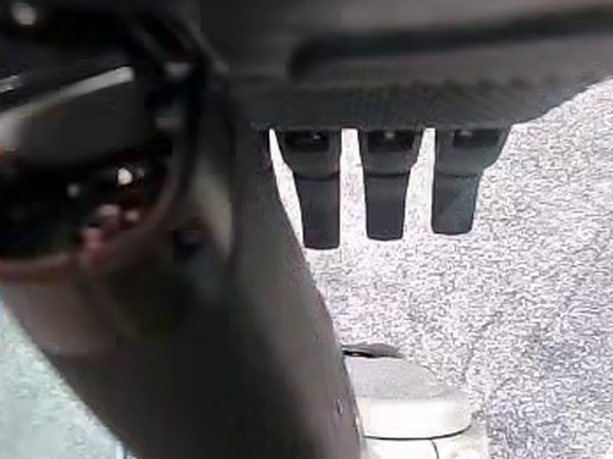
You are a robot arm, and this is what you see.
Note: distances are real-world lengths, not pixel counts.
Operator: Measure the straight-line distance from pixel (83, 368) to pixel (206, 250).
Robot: 23 mm
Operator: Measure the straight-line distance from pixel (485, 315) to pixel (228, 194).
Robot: 675 mm
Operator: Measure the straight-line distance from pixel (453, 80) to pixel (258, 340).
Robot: 42 mm
